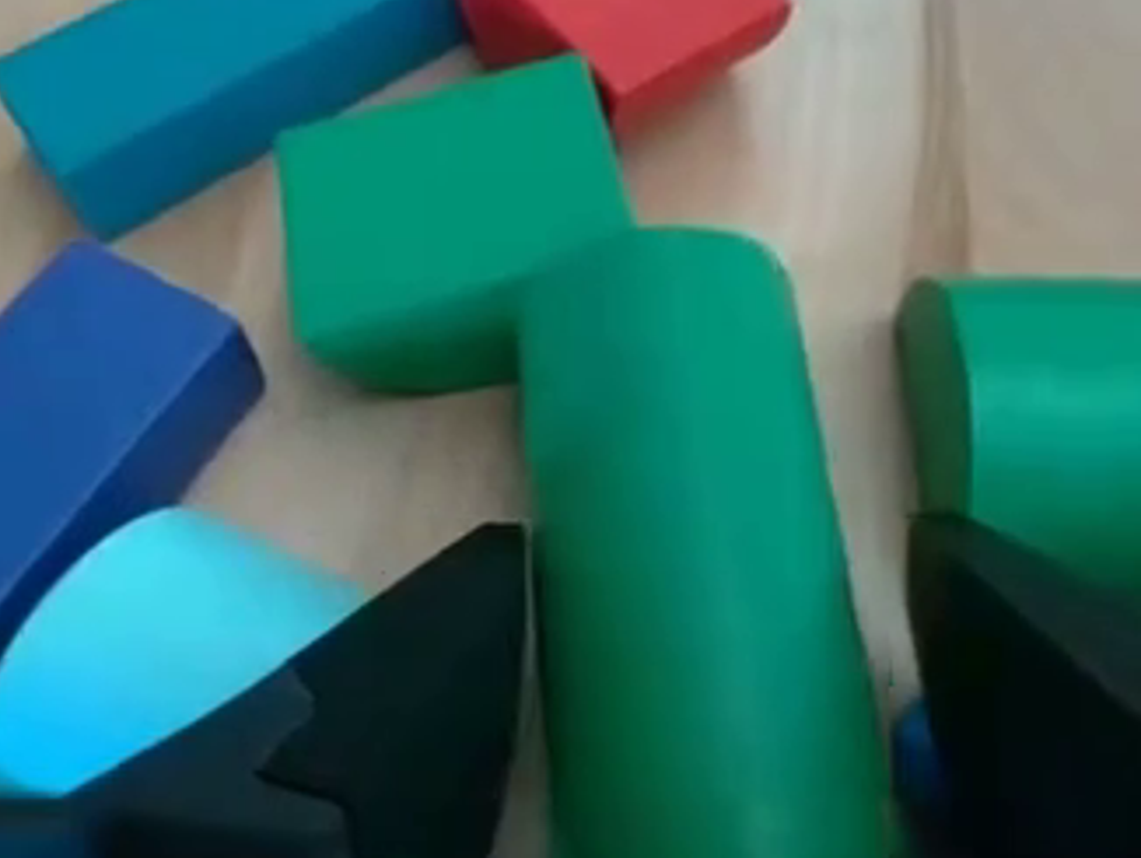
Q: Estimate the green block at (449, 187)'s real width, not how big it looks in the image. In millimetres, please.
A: roughly 36 mm
